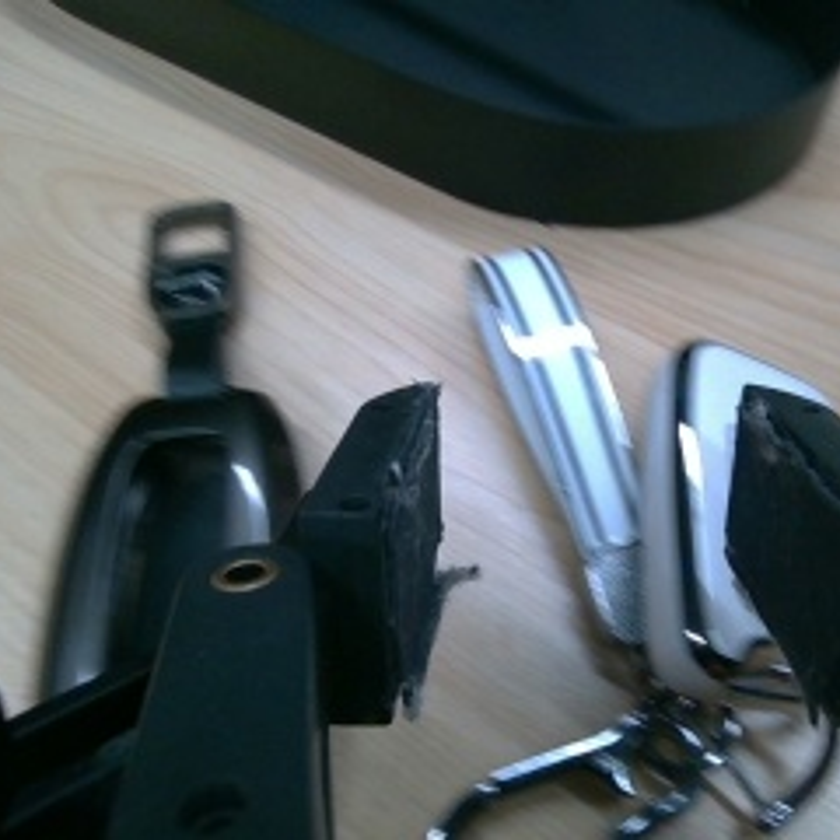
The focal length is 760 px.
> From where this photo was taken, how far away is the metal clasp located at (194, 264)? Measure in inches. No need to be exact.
It's about 7 inches away.
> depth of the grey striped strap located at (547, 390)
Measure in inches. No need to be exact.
Somewhere near 6 inches.
